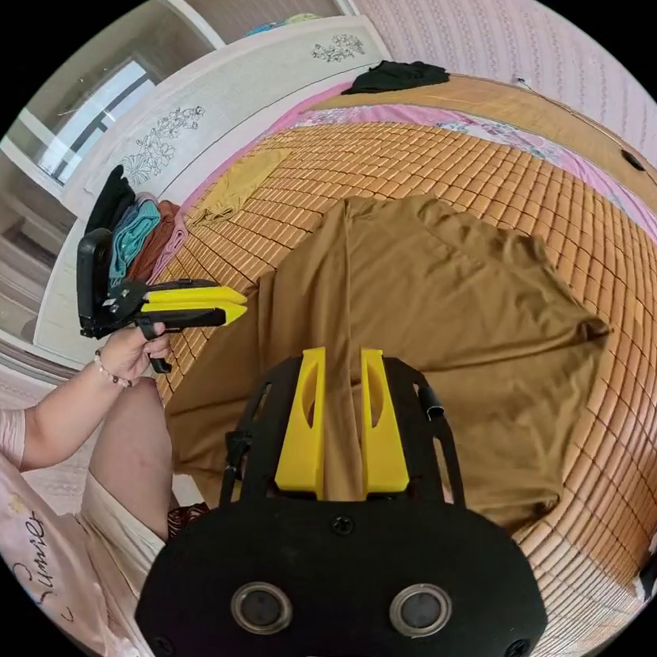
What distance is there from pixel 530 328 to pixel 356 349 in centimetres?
17.7

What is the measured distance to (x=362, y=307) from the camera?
23.1 centimetres

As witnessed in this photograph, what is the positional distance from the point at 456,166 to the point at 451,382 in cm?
34.8

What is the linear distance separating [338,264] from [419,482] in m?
0.248

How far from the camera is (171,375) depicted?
1.054ft

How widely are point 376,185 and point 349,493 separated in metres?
0.399

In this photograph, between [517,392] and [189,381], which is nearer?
[517,392]

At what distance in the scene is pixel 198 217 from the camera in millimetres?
491

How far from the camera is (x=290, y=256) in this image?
0.303m

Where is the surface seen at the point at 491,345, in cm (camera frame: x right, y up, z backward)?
(14.9, -1.3, -16.9)

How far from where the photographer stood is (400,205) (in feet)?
0.892

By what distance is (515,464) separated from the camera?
0.120 m

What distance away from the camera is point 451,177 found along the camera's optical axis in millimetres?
266

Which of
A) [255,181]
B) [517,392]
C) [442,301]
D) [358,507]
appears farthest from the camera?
[255,181]

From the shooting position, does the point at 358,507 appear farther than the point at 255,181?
No

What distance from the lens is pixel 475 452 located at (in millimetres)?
140

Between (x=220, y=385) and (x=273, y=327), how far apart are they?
0.345 feet

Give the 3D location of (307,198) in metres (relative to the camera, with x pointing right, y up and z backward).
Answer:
(-0.039, 0.226, -0.353)

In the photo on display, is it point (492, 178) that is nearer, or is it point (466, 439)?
point (466, 439)

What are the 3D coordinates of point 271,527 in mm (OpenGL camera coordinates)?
(-15, -47, -39)

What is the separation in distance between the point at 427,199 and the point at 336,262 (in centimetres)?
15.9

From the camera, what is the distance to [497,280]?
0.617ft

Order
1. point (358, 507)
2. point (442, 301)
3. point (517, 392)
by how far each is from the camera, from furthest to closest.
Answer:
1. point (442, 301)
2. point (517, 392)
3. point (358, 507)
